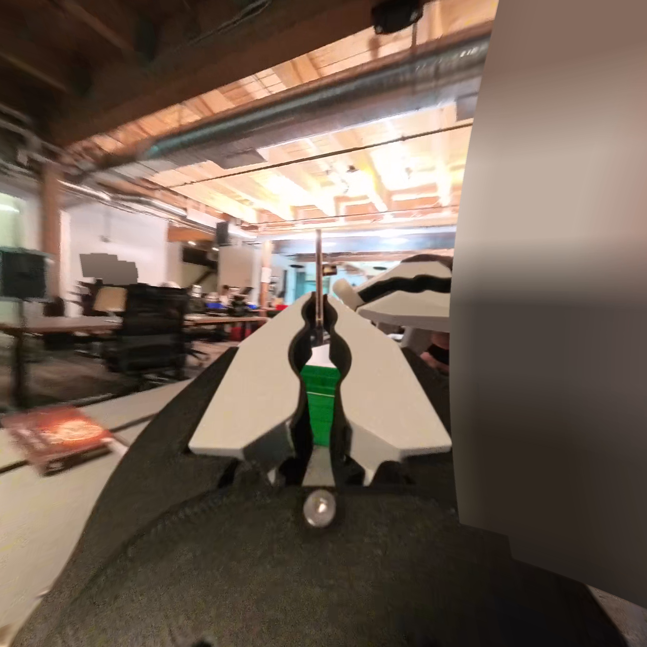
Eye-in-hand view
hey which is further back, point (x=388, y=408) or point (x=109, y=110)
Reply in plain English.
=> Comparing point (x=388, y=408) with point (x=109, y=110), the object at greater depth is point (x=109, y=110).
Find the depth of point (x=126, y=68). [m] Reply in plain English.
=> The range from the camera to point (x=126, y=68) is 2.82 metres.
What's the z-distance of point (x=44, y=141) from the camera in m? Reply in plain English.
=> The distance from the camera to point (x=44, y=141) is 3.54 metres.
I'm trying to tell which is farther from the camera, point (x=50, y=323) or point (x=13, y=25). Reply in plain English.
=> Between point (x=50, y=323) and point (x=13, y=25), the more distant from the lens is point (x=13, y=25).
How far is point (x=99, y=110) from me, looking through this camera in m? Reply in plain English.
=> Point (x=99, y=110) has a depth from the camera of 3.09 metres.
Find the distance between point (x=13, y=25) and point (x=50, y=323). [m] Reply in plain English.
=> The 3D distance between point (x=13, y=25) and point (x=50, y=323) comes to 3.08 metres.
